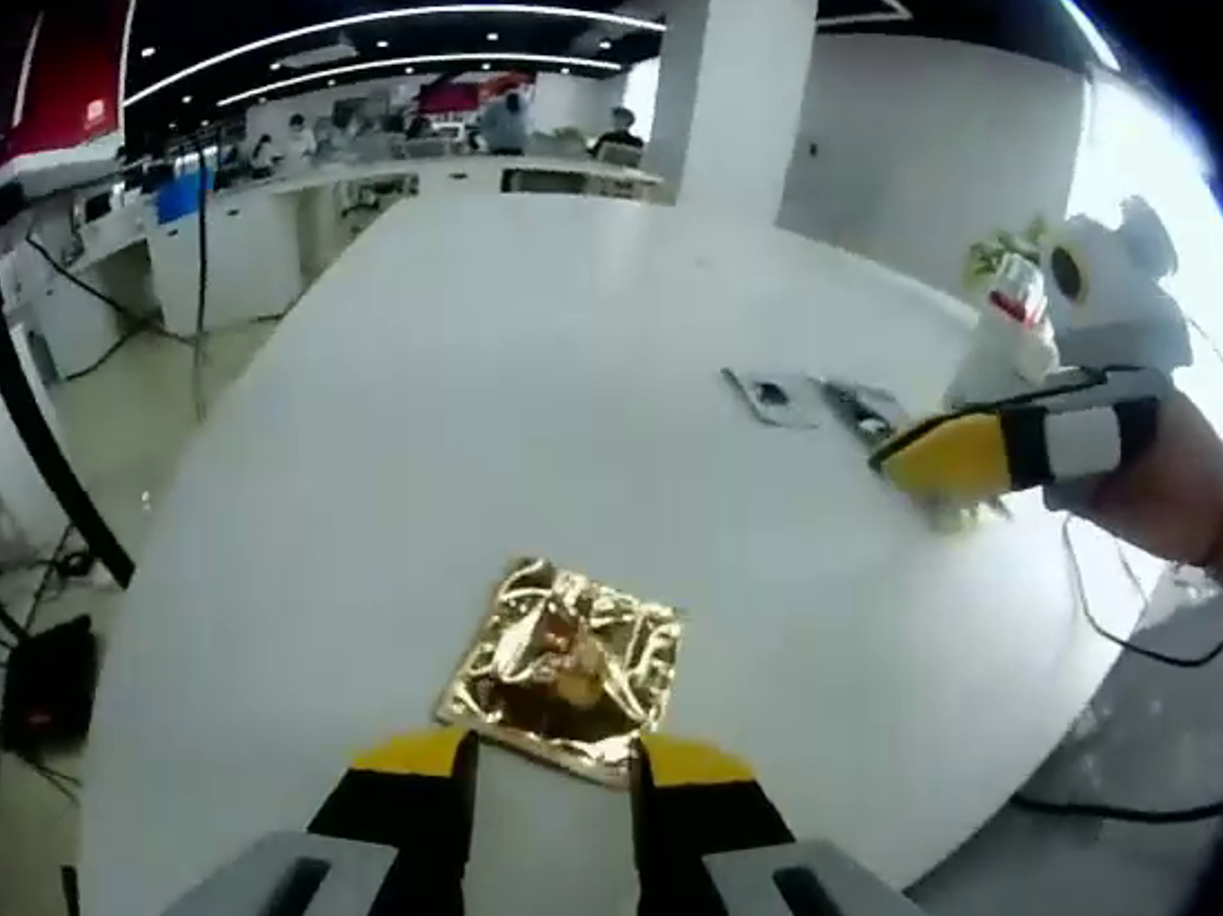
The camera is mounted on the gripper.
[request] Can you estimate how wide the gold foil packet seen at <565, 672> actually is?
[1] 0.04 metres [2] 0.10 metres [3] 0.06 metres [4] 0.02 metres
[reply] [3] 0.06 metres
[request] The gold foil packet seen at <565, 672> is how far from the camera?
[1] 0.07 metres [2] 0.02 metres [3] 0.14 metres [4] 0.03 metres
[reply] [3] 0.14 metres
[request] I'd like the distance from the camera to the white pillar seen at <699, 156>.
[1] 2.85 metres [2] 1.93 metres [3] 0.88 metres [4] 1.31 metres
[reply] [2] 1.93 metres
